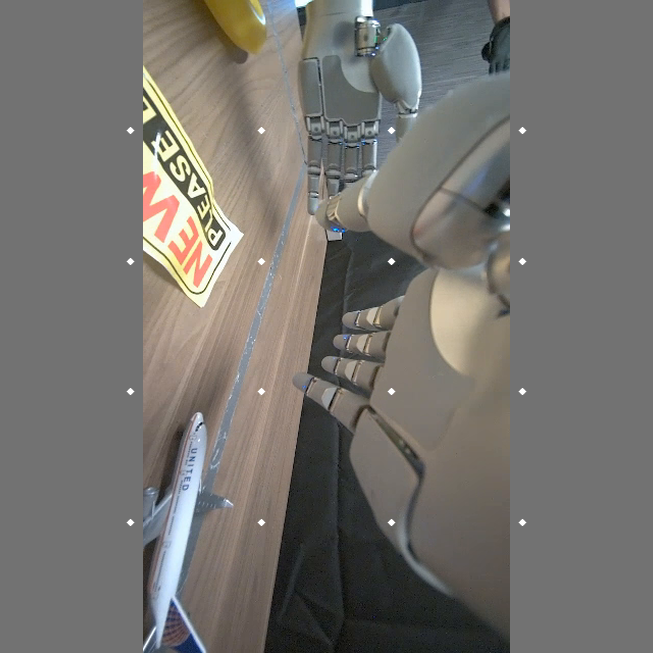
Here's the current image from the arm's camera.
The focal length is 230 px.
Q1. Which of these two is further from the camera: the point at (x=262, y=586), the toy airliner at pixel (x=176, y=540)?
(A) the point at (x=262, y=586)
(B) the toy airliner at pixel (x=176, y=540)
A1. A

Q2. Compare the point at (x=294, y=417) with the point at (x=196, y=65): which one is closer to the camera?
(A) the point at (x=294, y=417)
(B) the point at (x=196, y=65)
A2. B

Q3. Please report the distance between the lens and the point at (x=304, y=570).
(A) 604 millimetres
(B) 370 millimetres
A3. B

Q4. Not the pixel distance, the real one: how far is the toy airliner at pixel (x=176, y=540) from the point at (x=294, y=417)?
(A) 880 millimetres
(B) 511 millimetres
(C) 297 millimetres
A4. C

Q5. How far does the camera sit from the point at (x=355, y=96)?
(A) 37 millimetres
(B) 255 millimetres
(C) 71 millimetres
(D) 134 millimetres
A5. B

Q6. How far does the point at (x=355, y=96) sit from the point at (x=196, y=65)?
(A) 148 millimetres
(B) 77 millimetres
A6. A

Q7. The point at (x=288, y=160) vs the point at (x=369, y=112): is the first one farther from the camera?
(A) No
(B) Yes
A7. B

